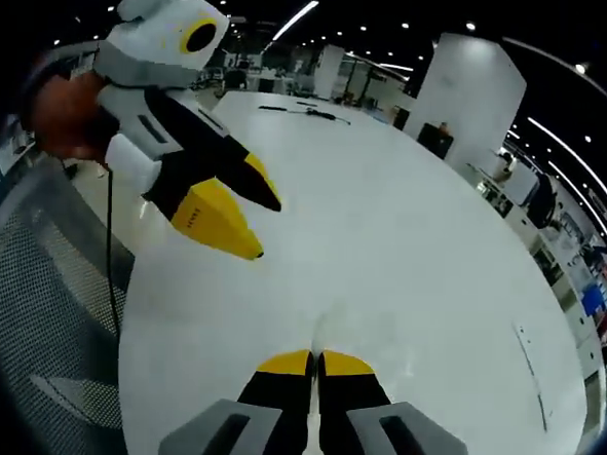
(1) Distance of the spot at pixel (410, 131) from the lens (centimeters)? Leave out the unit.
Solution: 209.0
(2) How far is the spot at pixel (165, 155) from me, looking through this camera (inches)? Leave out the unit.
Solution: 3.1
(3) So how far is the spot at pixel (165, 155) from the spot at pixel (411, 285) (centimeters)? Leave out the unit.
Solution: 30.1
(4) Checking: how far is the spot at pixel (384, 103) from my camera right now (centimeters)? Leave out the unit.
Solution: 414.2
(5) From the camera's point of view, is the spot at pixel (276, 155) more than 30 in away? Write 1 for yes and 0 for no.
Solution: 0
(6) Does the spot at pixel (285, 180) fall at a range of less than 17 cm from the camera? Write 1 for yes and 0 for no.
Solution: 0
